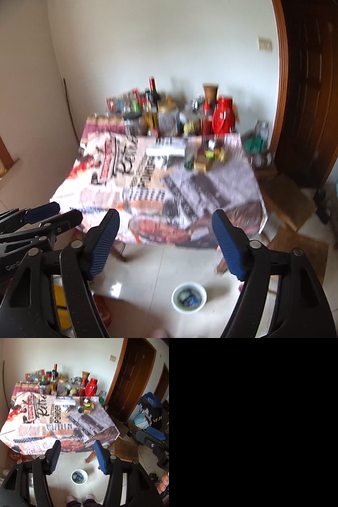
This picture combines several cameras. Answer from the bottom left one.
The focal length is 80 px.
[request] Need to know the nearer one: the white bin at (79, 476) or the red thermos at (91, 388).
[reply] the red thermos
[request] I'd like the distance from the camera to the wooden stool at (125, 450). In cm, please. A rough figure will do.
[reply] 75 cm
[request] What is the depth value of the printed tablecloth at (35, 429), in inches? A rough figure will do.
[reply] 15 in
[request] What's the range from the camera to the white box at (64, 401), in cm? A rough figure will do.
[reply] 56 cm
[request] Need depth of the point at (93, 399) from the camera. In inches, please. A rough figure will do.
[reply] 29 in
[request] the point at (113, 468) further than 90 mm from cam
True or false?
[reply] false
